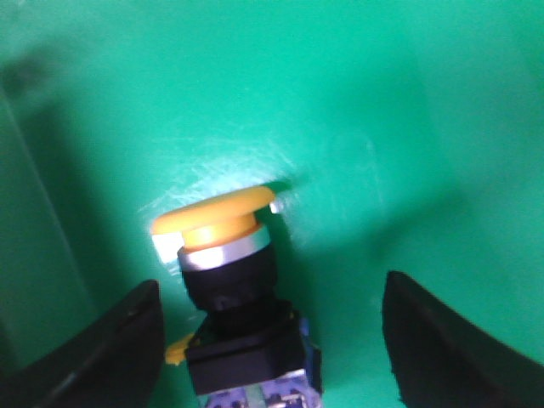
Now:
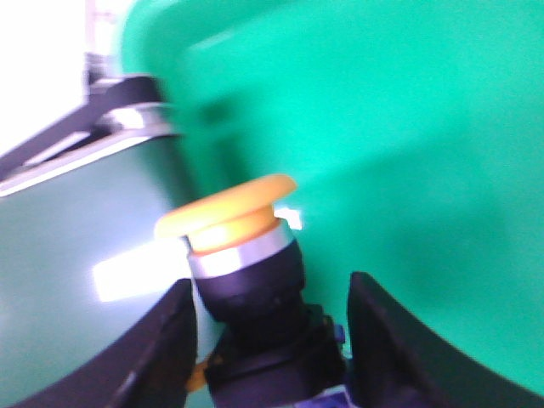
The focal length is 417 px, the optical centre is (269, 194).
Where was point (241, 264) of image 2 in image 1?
moved
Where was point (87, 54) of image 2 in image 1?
out of view
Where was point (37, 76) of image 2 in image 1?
out of view
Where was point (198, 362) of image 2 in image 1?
on the gripper
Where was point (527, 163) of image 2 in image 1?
[430, 107]
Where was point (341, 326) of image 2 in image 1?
on the gripper
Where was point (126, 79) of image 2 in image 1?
out of view
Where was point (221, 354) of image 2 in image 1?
on the gripper
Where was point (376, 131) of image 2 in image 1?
[226, 84]
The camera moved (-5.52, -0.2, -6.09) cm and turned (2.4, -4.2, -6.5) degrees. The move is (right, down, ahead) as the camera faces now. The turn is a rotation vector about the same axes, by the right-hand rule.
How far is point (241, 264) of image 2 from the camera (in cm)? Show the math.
In image 1: it moved, so can't triangulate
Depth by eye ≈ 9.6 cm
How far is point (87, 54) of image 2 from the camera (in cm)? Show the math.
In image 1: out of view, so can't triangulate
Depth by eye ≈ 24.3 cm
